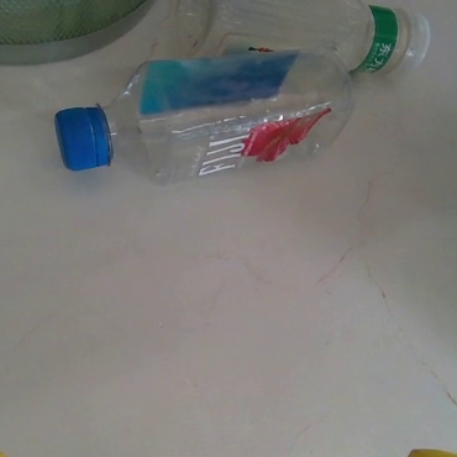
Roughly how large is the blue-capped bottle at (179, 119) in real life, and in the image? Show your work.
True size ≈ 15.9 cm
Endpoints: (57, 131), (352, 104)
Size in pixels = √((352 − 57)² + (131 − 104)²) = 296 px
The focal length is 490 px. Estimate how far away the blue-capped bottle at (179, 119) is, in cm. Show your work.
Distance from the camera = focal length × true size ÷ size in pixels = 490 × 15.9 ÷ 296 = 26.3 cm
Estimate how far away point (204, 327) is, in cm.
26.6
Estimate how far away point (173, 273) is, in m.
0.27
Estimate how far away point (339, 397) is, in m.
0.28
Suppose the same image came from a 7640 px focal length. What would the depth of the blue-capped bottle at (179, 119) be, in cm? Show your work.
Distance from the camera = focal length × true size ÷ size in pixels = 7640 × 15.9 ÷ 296 = 410.4 cm
